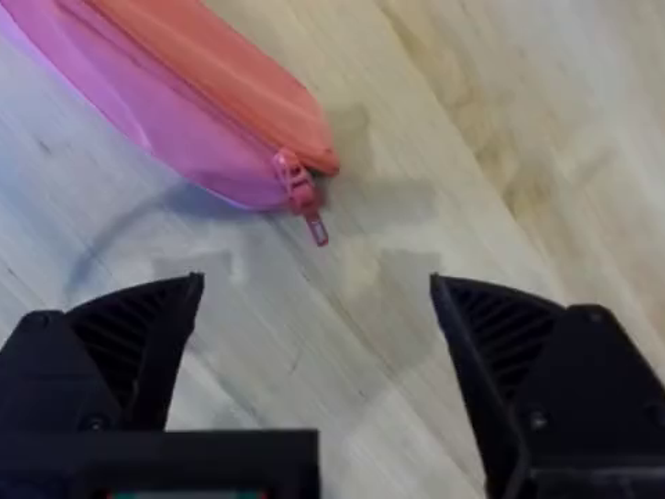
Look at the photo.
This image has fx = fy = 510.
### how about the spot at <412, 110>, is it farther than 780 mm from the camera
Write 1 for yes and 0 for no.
0

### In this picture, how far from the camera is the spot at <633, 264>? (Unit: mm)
Roughly 382 mm.

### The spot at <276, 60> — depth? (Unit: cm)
Roughly 30.6 cm.

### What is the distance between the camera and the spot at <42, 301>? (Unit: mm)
Roughly 300 mm.

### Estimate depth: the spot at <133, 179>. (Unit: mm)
Roughly 299 mm.

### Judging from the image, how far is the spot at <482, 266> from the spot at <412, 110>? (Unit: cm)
Roughly 11.8 cm.

